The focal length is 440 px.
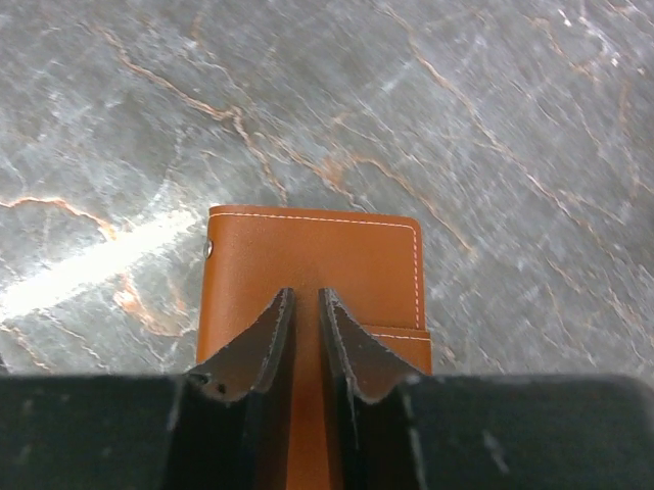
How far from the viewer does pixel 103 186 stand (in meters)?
0.159

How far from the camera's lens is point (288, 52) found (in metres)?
0.187

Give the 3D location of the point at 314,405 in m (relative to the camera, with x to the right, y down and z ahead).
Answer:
(-0.004, 0.052, 0.141)

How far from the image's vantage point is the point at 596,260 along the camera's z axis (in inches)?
7.96

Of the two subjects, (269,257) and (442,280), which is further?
(442,280)

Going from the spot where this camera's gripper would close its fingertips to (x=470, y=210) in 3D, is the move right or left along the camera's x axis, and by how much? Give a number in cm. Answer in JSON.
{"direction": "right", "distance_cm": 6.9}

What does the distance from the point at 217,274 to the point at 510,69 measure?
0.550ft

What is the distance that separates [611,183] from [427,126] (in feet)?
0.312

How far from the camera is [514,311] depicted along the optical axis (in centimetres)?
18.8

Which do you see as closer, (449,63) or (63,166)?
(63,166)

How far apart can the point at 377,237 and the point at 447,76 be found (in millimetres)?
92

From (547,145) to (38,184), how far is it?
21.5 centimetres

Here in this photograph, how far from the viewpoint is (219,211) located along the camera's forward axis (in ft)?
0.507

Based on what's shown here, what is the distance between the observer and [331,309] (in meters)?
0.119

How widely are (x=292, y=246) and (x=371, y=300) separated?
3.4cm

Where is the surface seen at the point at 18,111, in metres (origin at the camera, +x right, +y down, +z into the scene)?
(-0.114, -0.049, 0.157)

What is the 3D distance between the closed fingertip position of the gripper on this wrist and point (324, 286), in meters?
0.009

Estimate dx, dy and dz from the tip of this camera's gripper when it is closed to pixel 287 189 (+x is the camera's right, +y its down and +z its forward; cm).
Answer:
(-0.9, -4.0, 2.6)

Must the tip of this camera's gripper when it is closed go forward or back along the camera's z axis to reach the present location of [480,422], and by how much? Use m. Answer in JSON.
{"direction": "back", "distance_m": 0.117}

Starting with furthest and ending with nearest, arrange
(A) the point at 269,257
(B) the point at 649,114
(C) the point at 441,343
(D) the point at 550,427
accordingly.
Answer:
(B) the point at 649,114 → (C) the point at 441,343 → (A) the point at 269,257 → (D) the point at 550,427

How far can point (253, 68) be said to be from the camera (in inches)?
7.17

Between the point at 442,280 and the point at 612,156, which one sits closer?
the point at 442,280

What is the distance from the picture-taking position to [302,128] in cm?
18.2

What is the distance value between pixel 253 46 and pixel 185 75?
3.2 centimetres

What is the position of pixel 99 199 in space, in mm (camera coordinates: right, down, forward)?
(-84, -17, 158)

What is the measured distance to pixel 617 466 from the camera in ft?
0.100

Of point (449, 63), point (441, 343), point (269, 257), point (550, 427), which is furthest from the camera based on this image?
point (449, 63)
